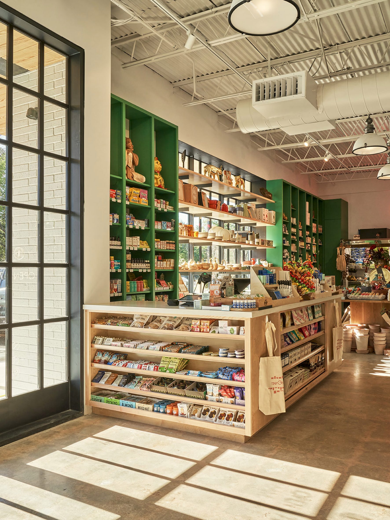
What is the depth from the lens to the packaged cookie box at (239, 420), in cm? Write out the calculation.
Edge pixels: (238, 410), (238, 427)
Actual size across the view ~ 15.2 cm
Apparent size = 427 - 410 = 17 px
Focal length ~ 440 px
Distance = focal length * actual size / apparent size = 440 * 15.2 / 17 = 393.4 cm
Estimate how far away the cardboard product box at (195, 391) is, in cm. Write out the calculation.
Edge pixels: (184, 390), (206, 390)
Actual size across the view ~ 20.9 cm
Apparent size = 206 - 184 = 22 px
Distance = focal length * actual size / apparent size = 440 * 20.9 / 22 = 418.0 cm
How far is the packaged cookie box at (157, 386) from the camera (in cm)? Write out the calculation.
Edge pixels: (149, 384), (167, 384)
Actual size across the view ~ 17.6 cm
Apparent size = 167 - 149 = 18 px
Distance = focal length * actual size / apparent size = 440 * 17.6 / 18 = 430.2 cm
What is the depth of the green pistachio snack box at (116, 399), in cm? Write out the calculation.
Edge pixels: (104, 401), (128, 395)
Actual size across the view ~ 26.5 cm
Apparent size = sqrt((128 - 104)**2 + (401 - 395)**2) = 25 px
Distance = focal length * actual size / apparent size = 440 * 26.5 / 25 = 466.4 cm
